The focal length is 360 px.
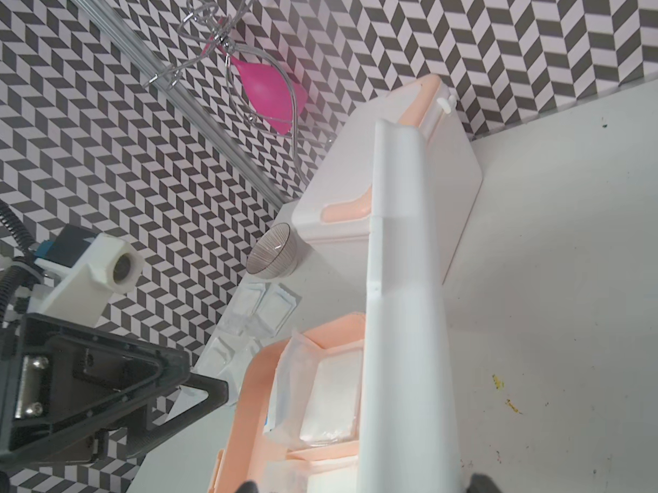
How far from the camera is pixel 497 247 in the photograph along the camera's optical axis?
0.412 meters

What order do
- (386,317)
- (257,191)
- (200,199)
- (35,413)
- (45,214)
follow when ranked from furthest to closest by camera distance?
1. (257,191)
2. (200,199)
3. (45,214)
4. (35,413)
5. (386,317)

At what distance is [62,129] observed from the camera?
661 mm

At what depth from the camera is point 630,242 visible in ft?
1.064

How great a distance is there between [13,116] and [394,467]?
78.3cm

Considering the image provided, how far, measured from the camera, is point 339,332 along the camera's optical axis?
0.325 metres

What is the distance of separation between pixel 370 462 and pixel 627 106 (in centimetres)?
51.7

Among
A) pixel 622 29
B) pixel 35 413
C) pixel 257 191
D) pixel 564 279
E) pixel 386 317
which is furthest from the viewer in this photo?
pixel 257 191

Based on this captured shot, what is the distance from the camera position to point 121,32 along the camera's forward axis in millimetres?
721

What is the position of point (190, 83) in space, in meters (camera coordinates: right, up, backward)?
(-0.278, 0.301, -0.776)

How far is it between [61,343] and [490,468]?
314 millimetres

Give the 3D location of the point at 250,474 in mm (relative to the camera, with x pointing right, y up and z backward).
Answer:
(-70, -194, -309)

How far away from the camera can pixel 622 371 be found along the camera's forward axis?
0.267m

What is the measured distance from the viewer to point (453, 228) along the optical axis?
17.57 inches

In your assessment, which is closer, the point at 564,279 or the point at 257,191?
the point at 564,279

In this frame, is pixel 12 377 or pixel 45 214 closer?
pixel 12 377

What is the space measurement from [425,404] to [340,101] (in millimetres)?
641

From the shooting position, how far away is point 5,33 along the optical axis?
2.043 feet

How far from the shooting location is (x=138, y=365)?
0.221 metres

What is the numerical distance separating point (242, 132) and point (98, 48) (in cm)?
28.3

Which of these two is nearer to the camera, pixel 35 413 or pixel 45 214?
pixel 35 413

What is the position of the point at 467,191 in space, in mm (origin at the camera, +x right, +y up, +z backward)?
(178, 62, -468)

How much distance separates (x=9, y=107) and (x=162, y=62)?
0.268 metres
